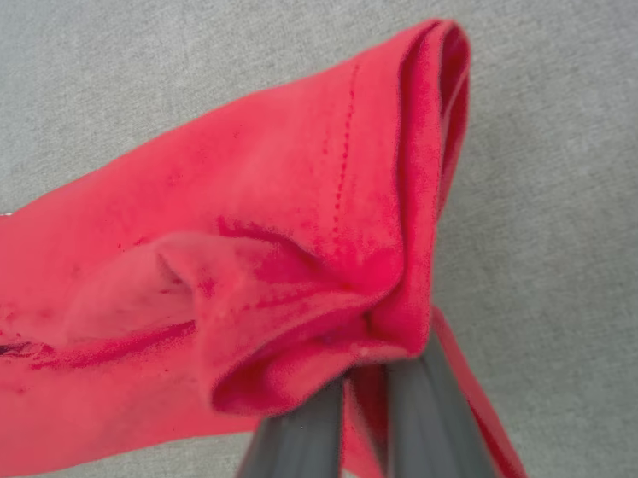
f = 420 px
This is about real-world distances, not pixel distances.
the spot at pixel (535, 436)–the spot at pixel (43, 42) distance ... 0.351 metres
sensor-to-spot at pixel (56, 38) distance ... 0.273 metres
the spot at pixel (158, 60)-to-spot at pixel (43, 42) depth gap ... 0.053 metres
